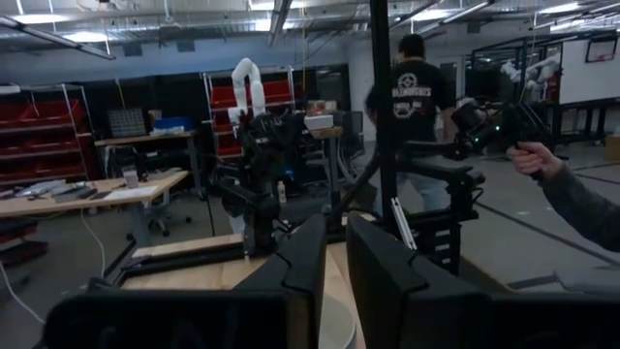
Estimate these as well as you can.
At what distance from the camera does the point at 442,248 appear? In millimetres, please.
The camera is 910 mm from the point at 442,248.
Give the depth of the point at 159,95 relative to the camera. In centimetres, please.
Estimated at 440.0 cm.
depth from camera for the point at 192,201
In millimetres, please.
That's 4129 mm.
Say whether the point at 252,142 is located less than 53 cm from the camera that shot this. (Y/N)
N.
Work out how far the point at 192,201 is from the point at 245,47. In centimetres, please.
Just about 249.9 cm.
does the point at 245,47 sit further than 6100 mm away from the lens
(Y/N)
N.
